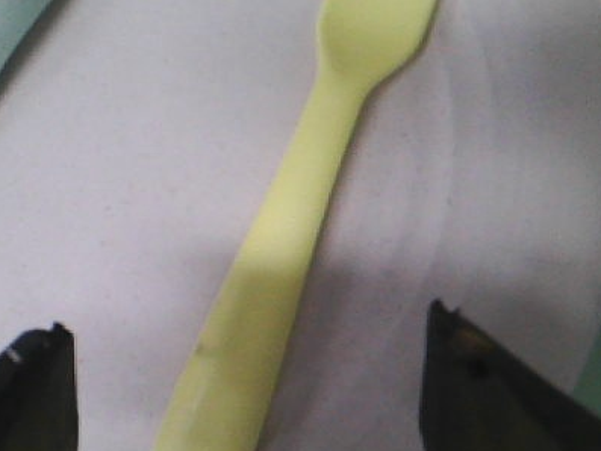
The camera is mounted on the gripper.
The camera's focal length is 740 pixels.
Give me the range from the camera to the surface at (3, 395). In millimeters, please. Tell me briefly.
The range from the camera to the surface at (3, 395) is 89 millimeters.

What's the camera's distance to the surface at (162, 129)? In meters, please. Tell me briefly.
The surface at (162, 129) appears at a camera distance of 0.186 meters.

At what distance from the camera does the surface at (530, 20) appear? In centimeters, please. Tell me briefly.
Along the camera's viewing axis, the surface at (530, 20) is 17.1 centimeters out.

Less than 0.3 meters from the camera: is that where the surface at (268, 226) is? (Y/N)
Y

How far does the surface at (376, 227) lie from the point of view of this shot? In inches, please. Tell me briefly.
The estimated depth of the surface at (376, 227) from the camera is 7.2 inches.

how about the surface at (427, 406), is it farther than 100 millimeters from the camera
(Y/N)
Y

